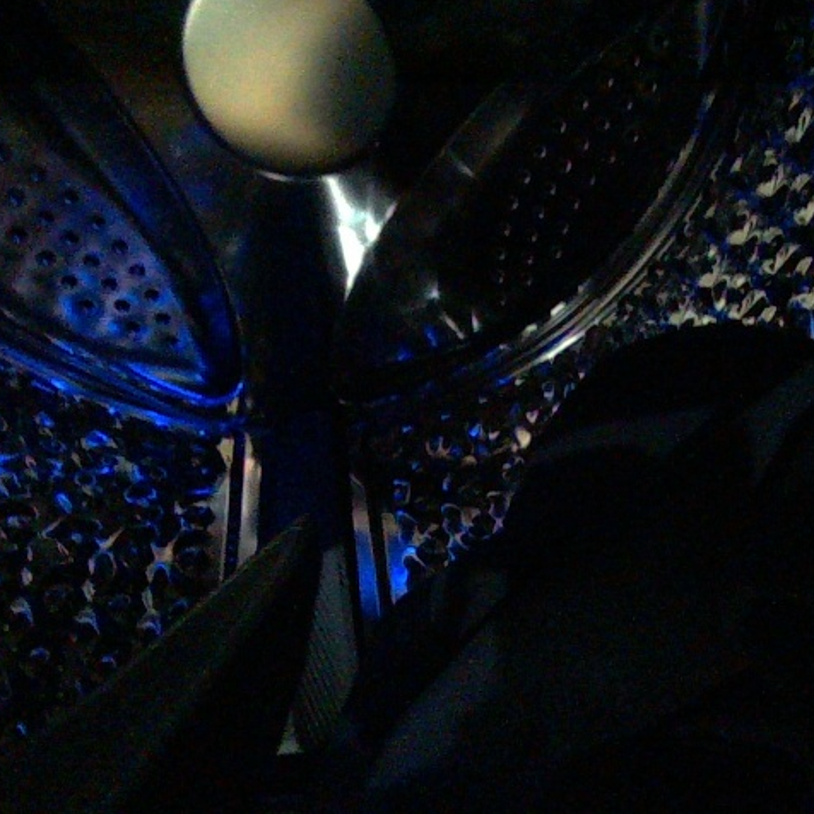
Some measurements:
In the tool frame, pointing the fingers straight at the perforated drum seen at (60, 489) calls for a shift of 230 mm to the left and 152 mm down.
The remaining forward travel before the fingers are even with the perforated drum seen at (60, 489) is 218 mm.
